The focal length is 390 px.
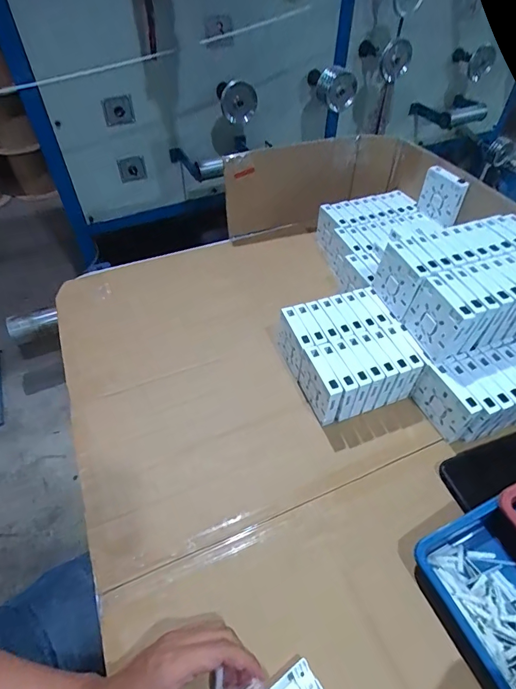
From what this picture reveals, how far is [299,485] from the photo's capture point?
529 mm

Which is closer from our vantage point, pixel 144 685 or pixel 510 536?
pixel 144 685

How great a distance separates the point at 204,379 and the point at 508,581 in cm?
47.0

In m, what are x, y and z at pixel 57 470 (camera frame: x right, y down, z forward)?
(-0.661, 0.416, 1.299)

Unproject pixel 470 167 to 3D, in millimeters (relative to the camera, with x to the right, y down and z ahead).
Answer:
(1217, -1011, 2246)

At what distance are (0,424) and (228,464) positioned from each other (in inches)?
48.84

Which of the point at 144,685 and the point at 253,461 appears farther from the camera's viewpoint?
the point at 253,461

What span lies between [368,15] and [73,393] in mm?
1583

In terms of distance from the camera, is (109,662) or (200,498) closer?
(109,662)

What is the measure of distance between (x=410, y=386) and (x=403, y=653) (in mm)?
322

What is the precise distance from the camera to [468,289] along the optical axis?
1.729ft

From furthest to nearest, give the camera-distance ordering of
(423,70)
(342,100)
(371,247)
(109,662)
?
(423,70), (342,100), (371,247), (109,662)

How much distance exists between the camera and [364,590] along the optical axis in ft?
1.465

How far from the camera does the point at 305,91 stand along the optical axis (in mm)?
1499

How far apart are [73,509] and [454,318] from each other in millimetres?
1231

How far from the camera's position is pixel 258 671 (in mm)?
353

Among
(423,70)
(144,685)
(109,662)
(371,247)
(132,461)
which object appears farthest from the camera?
(423,70)

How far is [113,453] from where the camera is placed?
0.565 metres

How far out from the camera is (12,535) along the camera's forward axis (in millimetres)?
1174

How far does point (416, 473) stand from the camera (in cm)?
53.7

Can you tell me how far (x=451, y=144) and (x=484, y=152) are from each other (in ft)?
0.563

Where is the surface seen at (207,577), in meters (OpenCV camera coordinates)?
(-0.059, 0.273, 0.461)

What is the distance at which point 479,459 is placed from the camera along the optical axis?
0.540 m
